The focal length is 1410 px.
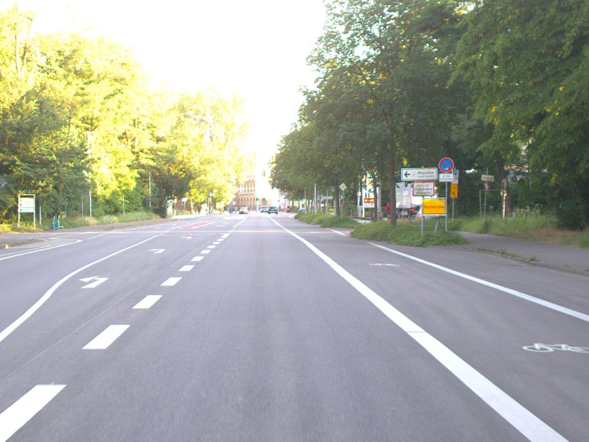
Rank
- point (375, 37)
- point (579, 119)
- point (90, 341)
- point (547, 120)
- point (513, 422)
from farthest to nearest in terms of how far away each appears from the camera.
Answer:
point (375, 37), point (547, 120), point (579, 119), point (90, 341), point (513, 422)

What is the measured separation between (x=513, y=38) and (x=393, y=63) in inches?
445

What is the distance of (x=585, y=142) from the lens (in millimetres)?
50614

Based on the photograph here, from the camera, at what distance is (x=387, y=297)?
2262 centimetres

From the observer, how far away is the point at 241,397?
11.0 meters

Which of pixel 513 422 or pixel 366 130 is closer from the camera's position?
pixel 513 422

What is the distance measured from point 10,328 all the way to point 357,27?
46083 millimetres

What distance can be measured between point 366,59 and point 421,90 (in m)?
4.28

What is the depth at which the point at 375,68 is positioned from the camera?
6304cm

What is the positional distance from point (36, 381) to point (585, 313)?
10467mm

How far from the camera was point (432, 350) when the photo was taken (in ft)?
48.1

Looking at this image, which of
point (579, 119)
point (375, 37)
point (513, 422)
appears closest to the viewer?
point (513, 422)

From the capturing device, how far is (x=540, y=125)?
56.7 metres

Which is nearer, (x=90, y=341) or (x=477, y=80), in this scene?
(x=90, y=341)

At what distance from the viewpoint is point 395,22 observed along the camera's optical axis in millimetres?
61389

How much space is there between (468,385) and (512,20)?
43654 mm

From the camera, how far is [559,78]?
169 feet

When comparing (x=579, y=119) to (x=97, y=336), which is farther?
(x=579, y=119)

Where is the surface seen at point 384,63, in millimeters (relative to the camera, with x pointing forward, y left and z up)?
(61874, -3943, 6836)

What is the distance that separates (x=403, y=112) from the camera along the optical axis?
6138 centimetres

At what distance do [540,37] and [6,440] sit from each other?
46.1m

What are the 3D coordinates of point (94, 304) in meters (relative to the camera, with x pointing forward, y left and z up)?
(21.19, 3.02, -1.25)

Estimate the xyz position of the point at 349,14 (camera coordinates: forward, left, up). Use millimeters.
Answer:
(62924, -2458, 9152)
